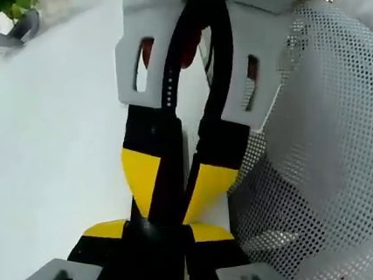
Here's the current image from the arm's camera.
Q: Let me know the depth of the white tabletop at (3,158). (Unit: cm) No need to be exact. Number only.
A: 13
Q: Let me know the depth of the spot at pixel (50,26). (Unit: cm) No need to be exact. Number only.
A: 37
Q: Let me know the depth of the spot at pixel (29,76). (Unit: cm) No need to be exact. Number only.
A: 22
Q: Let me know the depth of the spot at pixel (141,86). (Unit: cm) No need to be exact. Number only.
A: 21
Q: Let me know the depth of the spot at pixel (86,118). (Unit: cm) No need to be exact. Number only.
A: 18
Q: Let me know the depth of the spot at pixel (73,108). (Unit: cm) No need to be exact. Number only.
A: 18
